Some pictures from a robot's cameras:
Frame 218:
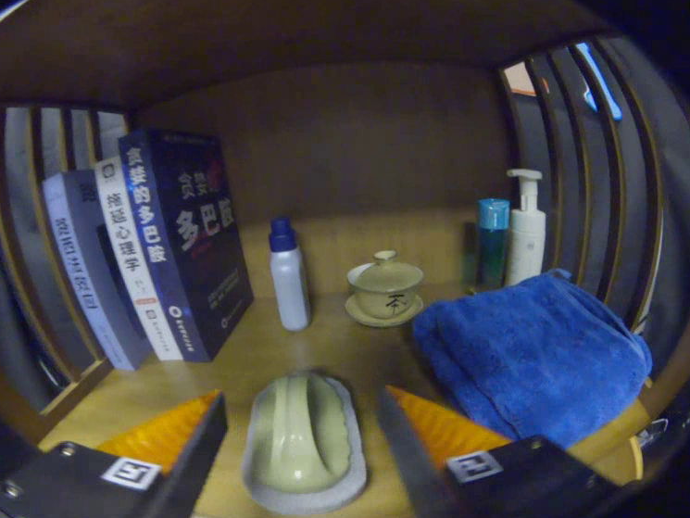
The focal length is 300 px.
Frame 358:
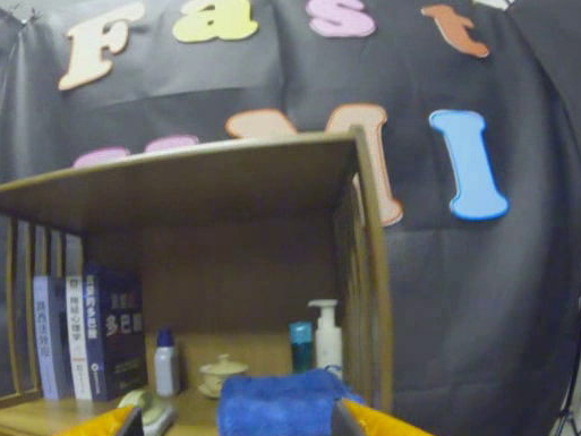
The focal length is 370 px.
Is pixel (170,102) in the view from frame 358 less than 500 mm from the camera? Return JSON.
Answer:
{"answer": false}
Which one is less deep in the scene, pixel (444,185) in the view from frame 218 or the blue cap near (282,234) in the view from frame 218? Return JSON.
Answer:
{"answer": "blue cap near (282,234) in the view from frame 218"}
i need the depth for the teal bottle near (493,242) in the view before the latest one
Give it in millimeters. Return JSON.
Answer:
{"answer_mm": 333}
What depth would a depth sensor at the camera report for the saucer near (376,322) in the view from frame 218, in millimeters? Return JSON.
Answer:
{"answer_mm": 321}
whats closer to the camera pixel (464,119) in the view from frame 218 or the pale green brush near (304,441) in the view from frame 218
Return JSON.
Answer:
{"answer": "pale green brush near (304,441) in the view from frame 218"}
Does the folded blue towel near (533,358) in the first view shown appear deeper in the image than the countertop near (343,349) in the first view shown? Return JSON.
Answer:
{"answer": false}
